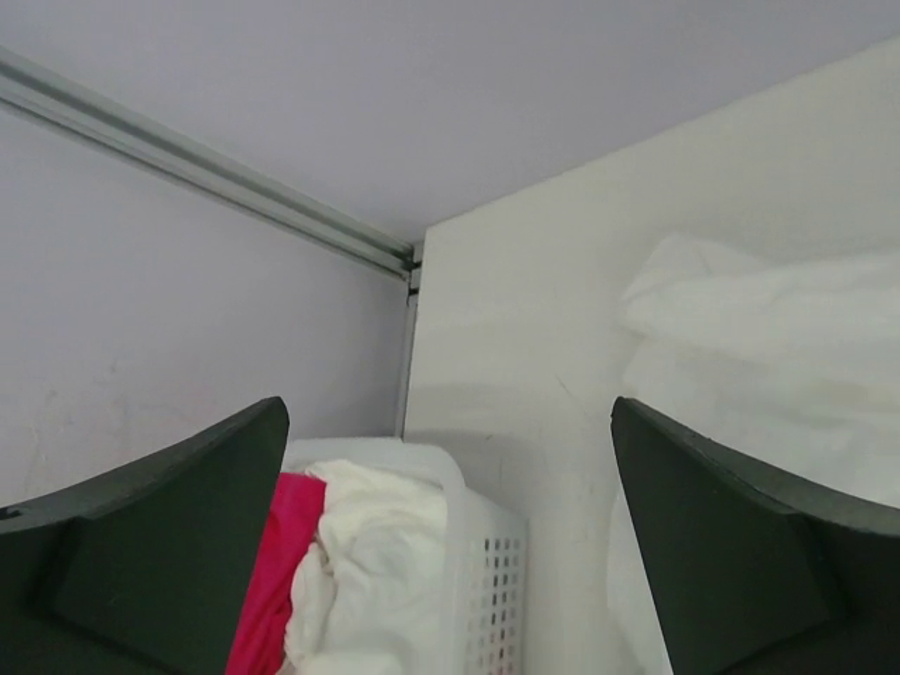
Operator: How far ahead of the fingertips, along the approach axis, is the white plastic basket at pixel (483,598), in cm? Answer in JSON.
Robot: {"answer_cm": 0.6}
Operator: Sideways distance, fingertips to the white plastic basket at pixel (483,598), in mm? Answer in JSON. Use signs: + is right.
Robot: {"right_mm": 19}
